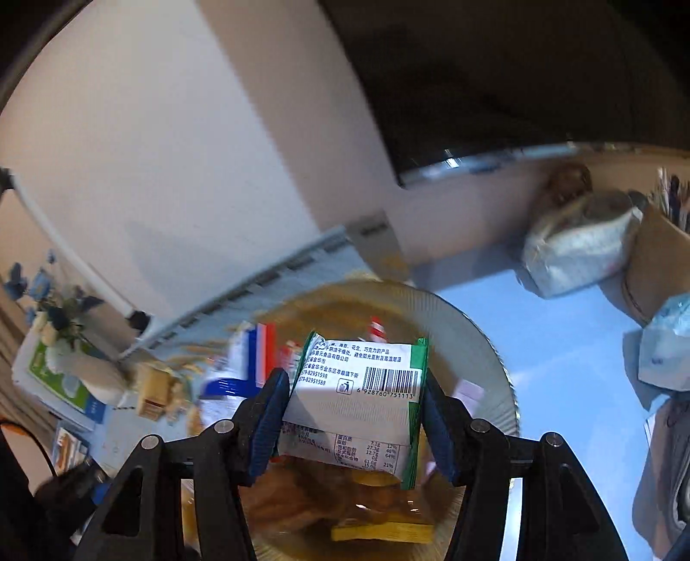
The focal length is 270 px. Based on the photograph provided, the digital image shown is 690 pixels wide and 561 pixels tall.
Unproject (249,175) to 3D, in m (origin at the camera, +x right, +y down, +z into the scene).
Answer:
(-0.103, -0.134, 0.246)

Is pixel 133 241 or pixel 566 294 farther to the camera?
pixel 133 241

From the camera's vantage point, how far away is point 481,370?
16.8 centimetres

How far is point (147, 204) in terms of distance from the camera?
249 millimetres

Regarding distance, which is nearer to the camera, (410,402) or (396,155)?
(410,402)

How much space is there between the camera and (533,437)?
167mm

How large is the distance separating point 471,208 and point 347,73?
0.676 ft

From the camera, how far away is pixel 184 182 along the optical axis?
0.787ft

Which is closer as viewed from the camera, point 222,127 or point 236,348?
point 236,348

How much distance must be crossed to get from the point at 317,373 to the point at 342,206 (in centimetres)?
21.6

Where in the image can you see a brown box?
[660,255]

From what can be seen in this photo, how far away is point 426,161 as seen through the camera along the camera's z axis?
0.469 feet

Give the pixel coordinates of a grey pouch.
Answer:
(578,250)

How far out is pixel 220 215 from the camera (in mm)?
277

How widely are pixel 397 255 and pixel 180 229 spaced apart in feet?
0.874

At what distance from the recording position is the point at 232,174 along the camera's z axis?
243mm

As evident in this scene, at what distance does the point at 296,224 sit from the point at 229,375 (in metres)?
0.194

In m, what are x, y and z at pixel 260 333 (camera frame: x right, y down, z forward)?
(-0.059, 0.021, 0.175)

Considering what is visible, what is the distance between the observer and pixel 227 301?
284 millimetres
